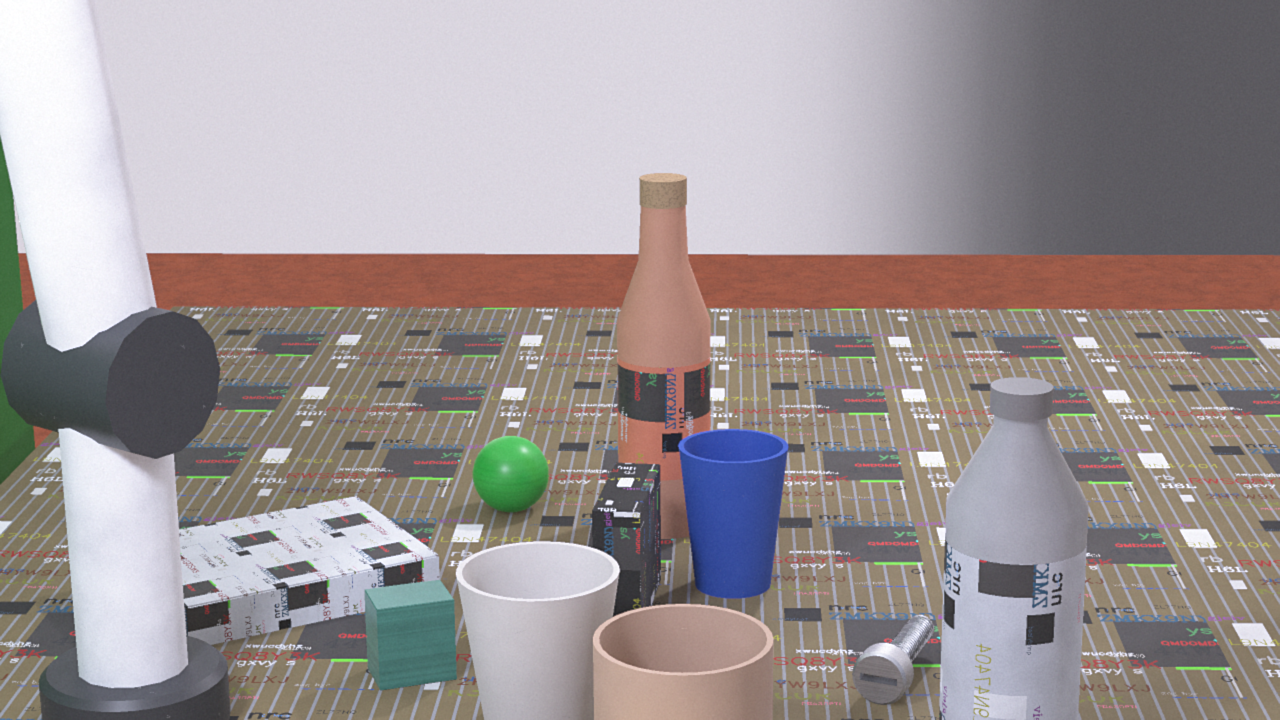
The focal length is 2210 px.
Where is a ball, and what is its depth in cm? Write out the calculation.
Position in the image: (510, 474)
Edges: (473, 474), (548, 474)
Size in the image = 548 − 473 = 75 px
True size ≈ 4.9 cm
Depth = focal length × true size / size in the image = 2210 × 4.9 / 75 = 144.4 cm
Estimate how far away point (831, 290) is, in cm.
535.6
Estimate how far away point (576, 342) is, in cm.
188.8
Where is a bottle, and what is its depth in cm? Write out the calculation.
Position in the image: (1014, 570)
Edges: (945, 547), (1085, 552)
Size in the image = √((1085 − 945)² + (552 − 547)²) = 140 px
True size ≈ 6.7 cm
Depth = focal length × true size / size in the image = 2210 × 6.7 / 140 = 105.8 cm
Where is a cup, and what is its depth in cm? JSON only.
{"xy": [536, 635], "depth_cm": 111.4}
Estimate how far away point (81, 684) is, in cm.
113.2
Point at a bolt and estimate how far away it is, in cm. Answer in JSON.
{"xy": [891, 663], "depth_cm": 117.3}
